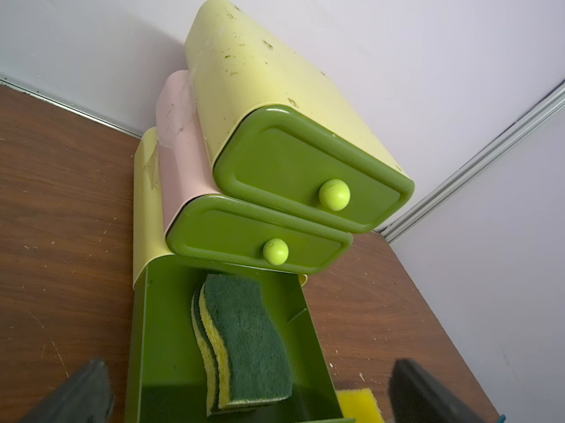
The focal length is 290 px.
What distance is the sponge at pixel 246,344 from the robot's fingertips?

around 19.6 centimeters

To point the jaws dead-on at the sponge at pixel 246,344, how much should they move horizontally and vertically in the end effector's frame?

left: 0.1 centimeters and down: 15.4 centimeters

